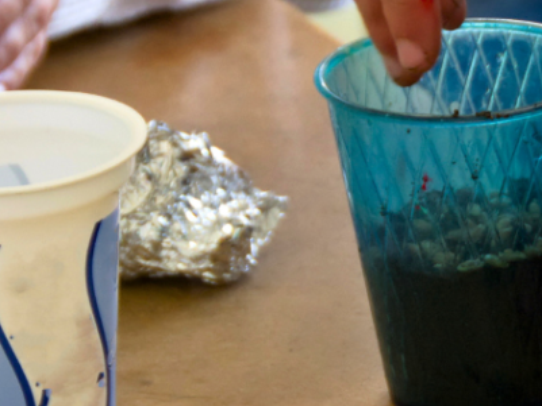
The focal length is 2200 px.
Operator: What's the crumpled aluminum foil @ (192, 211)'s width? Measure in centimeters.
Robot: 4.8 centimetres
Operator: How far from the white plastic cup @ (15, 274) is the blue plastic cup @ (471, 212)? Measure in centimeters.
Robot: 12.1 centimetres
